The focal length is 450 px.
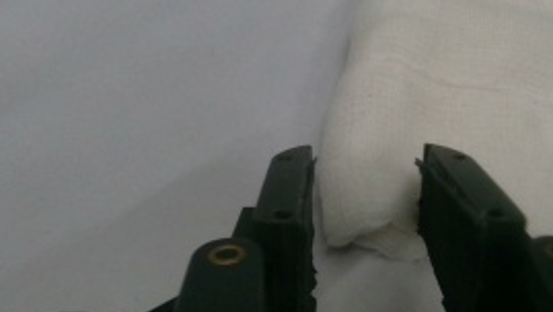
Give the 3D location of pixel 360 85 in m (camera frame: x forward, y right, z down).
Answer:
(0.103, 0.020, -0.017)

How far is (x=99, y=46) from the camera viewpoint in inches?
5.19

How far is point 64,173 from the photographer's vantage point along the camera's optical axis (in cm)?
11.3

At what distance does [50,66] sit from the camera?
0.416 feet

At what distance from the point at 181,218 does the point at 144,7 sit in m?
0.07

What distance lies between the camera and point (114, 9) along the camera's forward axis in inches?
5.45

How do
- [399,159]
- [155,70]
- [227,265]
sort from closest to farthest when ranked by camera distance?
[227,265] < [399,159] < [155,70]

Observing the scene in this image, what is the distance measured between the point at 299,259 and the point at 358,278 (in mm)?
45

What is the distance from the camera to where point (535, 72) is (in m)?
0.12

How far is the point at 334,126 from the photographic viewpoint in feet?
0.33

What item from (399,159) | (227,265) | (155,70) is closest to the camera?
(227,265)

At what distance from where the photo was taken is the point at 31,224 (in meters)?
0.11

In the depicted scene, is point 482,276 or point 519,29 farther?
point 519,29

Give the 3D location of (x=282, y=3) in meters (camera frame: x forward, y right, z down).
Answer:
(0.149, 0.002, -0.051)

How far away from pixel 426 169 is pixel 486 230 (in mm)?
23

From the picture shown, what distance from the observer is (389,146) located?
0.319ft

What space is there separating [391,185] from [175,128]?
0.199 ft

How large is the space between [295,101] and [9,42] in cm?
8.0

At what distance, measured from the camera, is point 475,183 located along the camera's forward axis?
2.99 inches

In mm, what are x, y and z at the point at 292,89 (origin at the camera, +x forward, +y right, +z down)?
(134, 5, -20)

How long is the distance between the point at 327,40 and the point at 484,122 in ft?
0.19

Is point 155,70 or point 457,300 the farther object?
point 155,70

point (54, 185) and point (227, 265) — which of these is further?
point (54, 185)
